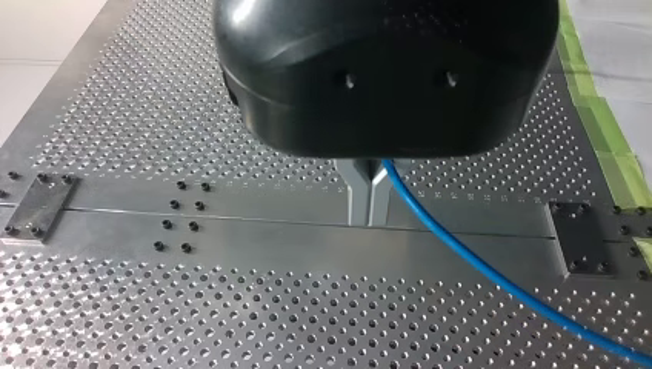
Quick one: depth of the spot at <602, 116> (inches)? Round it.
26 inches
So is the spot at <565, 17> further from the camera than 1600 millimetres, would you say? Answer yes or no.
no
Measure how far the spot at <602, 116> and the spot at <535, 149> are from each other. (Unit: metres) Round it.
0.13 metres
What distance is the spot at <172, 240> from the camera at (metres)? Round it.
0.53 metres
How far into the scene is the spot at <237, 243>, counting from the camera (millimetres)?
526 millimetres
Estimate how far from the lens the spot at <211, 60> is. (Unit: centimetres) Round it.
75 centimetres
